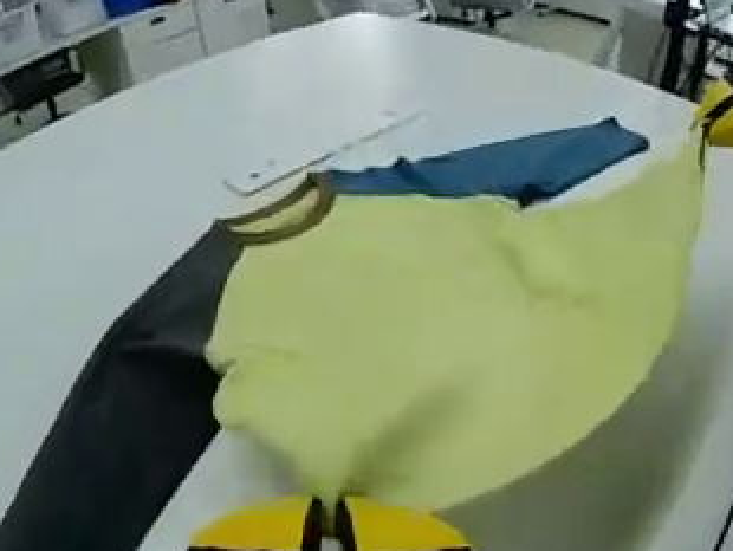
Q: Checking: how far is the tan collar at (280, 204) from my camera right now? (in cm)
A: around 51.5 cm
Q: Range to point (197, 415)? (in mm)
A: around 321 mm
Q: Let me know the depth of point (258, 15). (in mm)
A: around 2337 mm
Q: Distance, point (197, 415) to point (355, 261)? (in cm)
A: around 18.6 cm
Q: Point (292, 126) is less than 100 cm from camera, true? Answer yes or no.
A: yes
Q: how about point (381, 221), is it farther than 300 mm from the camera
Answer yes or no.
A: yes
